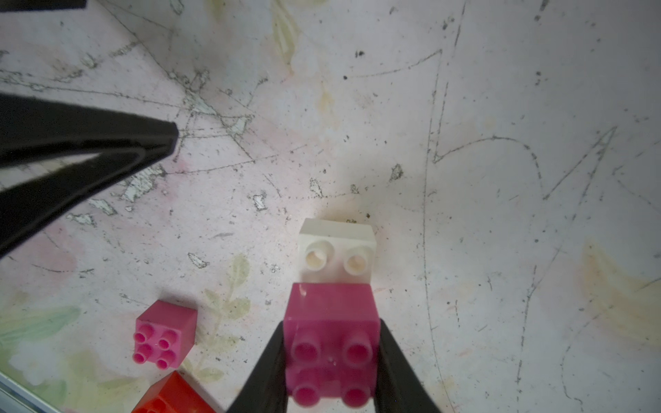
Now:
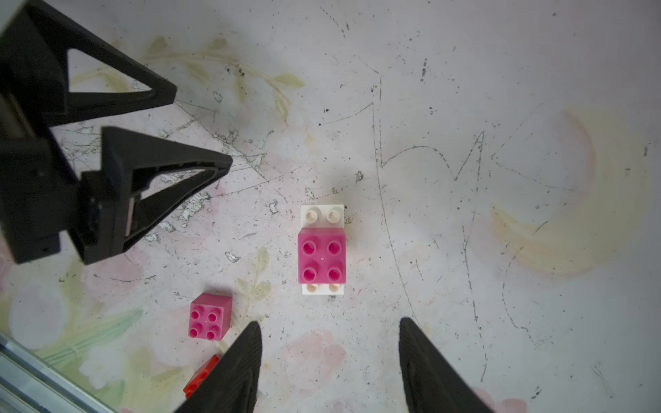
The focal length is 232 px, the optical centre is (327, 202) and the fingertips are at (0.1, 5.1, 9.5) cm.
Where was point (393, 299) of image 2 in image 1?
[413, 343]
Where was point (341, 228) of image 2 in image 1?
[367, 286]
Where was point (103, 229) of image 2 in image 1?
out of view
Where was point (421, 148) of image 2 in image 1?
[505, 142]
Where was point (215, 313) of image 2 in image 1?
[168, 339]
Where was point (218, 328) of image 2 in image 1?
[173, 354]
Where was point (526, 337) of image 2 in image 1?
[578, 409]
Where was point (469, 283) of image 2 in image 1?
[521, 339]
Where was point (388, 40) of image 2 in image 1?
out of view
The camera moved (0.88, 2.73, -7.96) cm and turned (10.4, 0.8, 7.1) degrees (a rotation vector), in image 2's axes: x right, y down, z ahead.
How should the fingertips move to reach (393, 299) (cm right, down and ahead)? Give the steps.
Same point in image 1: (413, 343)
Lens distortion: small
With the camera's turn undone = (413, 343) rotated by (-10.4, -0.8, -7.1) degrees = (443, 393)
Shift in y = 393 - 299 = 94 px
Pixels from centre = 393 - 202 = 191 px
Depth = (focal length * move down - pixels from centre * move ahead) / shift = (232 * 2.73 - 191 * (-7.96)) / 94 = (633.36 - (-1520.36)) / 94 = 2153.72 / 94 = 22.9 cm
Right of the camera: about 6.6 cm
Down from the camera: about 9.0 cm
From the fingertips = (right, down, depth) - fingertips = (6.6, 9.0, 22.9) - (0.1, 5.1, 9.5) = (6.5, 3.9, 13.4) cm
Would closing now pinch that exact spot? no
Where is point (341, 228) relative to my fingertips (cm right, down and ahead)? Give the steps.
Same point in image 1: (367, 286)
Lens distortion: small
With the camera's turn undone = (367, 286) rotated by (-10.4, -0.8, -7.1) degrees = (381, 331)
Shift in y = 331 - 228 = 103 px
Pixels from centre = 331 - 202 = 129 px
Depth = (focal length * move down - pixels from centre * move ahead) / shift = (232 * 2.73 - 129 * (-7.96)) / 103 = (633.36 - (-1026.84)) / 103 = 1660.2 / 103 = 16.1 cm
Right of the camera = (x - centre x) * depth / focal length = (341 - 327) * 16.1 / 232 = 1.0 cm
Down from the camera = (y - centre y) * depth / focal length = (228 - 202) * 16.1 / 232 = 1.8 cm
From the fingertips = (right, down, depth) - fingertips = (1.0, 1.8, 16.1) - (0.1, 5.1, 9.5) = (0.9, -3.3, 6.6) cm
Would closing now pinch that exact spot? no
